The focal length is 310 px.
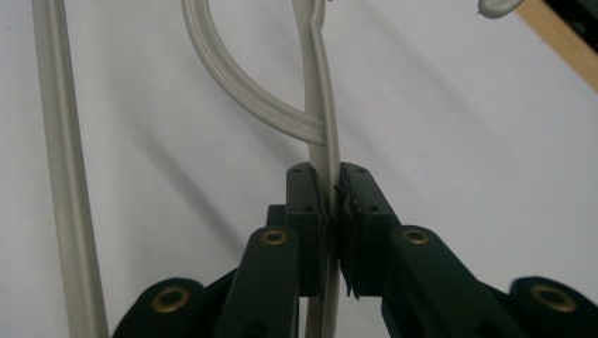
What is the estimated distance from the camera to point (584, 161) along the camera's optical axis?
9.19 inches

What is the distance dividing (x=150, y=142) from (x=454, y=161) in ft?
0.604

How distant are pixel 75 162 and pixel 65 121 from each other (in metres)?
0.023

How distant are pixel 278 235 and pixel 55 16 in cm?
18.1

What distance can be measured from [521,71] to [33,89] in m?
0.330

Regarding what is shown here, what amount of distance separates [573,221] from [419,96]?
138mm

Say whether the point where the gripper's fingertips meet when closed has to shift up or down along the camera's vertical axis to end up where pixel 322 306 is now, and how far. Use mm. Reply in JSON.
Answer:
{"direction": "down", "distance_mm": 31}

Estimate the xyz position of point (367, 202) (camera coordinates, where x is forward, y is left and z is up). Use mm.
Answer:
(78, -18, -9)

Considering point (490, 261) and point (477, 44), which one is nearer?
point (490, 261)

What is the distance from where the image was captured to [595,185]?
228mm

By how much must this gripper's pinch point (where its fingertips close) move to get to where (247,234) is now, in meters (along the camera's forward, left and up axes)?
(0.040, 0.034, -0.026)

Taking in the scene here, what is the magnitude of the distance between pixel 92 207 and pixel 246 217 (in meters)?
0.068

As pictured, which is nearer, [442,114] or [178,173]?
[178,173]

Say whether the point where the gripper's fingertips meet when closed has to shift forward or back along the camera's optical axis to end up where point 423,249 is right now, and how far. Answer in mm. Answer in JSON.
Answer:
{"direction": "back", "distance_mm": 47}

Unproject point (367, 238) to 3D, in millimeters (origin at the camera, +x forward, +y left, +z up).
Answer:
(75, -17, -17)

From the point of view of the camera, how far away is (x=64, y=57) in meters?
0.156

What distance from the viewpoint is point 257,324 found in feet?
0.162

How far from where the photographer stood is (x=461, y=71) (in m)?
0.232

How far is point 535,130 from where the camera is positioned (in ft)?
0.758

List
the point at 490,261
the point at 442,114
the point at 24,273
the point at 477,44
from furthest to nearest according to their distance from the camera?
the point at 477,44 → the point at 442,114 → the point at 490,261 → the point at 24,273

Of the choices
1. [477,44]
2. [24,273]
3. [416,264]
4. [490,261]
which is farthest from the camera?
[477,44]

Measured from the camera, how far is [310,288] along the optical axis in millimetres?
77

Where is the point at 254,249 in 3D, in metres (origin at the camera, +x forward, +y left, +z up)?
(0.066, 0.009, -0.017)

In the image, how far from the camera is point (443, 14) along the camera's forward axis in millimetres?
248

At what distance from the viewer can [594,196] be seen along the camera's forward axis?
0.733 ft

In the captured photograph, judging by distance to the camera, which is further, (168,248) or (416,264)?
(168,248)

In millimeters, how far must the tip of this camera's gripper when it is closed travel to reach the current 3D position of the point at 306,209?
37
